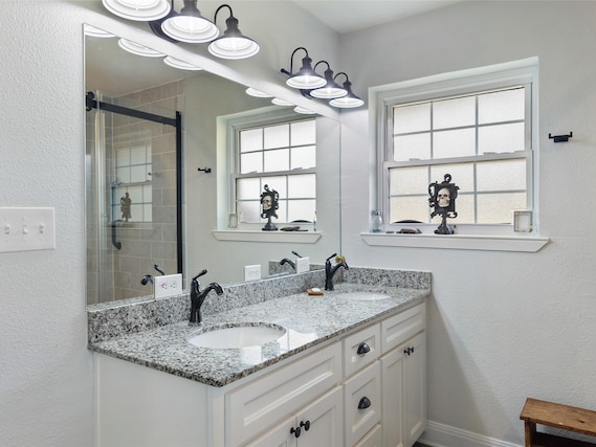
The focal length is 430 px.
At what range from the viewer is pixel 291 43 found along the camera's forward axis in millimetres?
2336

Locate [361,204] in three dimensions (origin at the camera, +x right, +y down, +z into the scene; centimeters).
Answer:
(40, -12, 268)

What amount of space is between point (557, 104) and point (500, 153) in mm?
359

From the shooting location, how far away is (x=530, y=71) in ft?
7.51

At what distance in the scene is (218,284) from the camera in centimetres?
174

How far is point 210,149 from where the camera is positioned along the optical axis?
1.93 m

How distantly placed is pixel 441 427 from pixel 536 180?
1454 millimetres

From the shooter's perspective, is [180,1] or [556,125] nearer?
[180,1]

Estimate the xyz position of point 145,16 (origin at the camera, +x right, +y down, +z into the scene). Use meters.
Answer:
(-0.52, -0.71, 1.44)

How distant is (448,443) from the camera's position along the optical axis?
7.92ft

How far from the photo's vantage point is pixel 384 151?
2725mm

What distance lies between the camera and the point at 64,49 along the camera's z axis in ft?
4.22

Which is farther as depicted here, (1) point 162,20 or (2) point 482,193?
(2) point 482,193

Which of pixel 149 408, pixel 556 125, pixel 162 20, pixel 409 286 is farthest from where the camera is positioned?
pixel 409 286

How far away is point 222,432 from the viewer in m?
1.11

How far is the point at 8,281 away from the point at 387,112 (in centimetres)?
225

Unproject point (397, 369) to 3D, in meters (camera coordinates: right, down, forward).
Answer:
(0.48, 0.71, 2.09)

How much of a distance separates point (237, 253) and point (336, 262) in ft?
2.50

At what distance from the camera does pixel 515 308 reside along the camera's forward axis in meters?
2.22

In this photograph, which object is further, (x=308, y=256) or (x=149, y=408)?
(x=308, y=256)

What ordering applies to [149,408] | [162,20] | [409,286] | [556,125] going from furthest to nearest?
1. [409,286]
2. [556,125]
3. [162,20]
4. [149,408]

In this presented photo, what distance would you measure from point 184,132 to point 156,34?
0.38 metres

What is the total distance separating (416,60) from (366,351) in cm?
170
